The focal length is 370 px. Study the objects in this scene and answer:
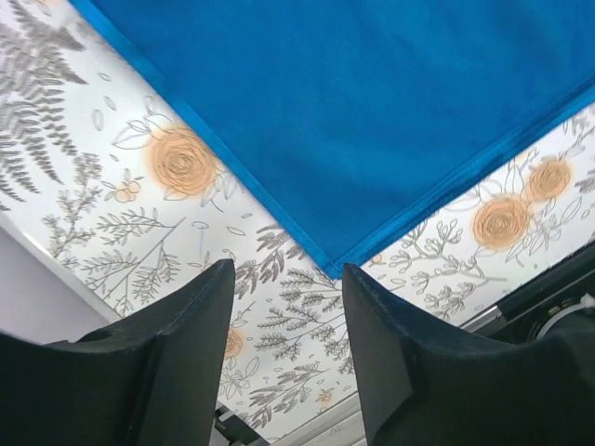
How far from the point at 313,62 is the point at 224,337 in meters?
0.164

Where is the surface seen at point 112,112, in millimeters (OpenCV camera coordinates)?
(-110, -70, 224)

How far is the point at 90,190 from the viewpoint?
0.240 m

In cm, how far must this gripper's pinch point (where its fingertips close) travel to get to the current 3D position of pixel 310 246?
10.6

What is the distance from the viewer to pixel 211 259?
0.259 metres

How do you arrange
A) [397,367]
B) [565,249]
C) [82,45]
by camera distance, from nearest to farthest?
[397,367] → [82,45] → [565,249]

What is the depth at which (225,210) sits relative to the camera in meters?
0.247

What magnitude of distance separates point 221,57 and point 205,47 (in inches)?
0.40

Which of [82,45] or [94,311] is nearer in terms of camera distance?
[82,45]

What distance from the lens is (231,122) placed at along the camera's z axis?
0.226 meters

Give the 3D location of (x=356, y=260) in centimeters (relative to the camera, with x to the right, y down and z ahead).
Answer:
(4.7, 2.4, 25.9)

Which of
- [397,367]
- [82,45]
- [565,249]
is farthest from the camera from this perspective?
[565,249]

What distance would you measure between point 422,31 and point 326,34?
56 mm

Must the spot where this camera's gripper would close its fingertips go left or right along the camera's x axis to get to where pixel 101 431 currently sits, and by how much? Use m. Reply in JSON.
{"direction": "left", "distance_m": 0.027}

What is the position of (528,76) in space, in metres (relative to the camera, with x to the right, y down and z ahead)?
(0.145, -0.091, 0.219)

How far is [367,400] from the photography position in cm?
10.3

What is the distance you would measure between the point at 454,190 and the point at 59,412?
245 millimetres

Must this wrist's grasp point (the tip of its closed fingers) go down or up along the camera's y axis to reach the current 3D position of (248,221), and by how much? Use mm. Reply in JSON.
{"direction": "up", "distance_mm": 21}

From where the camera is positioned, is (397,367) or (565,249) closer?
(397,367)

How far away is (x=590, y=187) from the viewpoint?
24.5cm

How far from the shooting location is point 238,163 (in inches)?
9.21

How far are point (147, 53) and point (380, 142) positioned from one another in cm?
15.0

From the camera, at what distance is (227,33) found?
0.210 meters

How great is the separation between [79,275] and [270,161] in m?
0.162

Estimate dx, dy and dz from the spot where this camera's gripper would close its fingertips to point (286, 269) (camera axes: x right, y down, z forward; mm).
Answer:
(-1, 13, 113)

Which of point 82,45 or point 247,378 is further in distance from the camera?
point 247,378

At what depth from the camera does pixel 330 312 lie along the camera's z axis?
10.83 inches
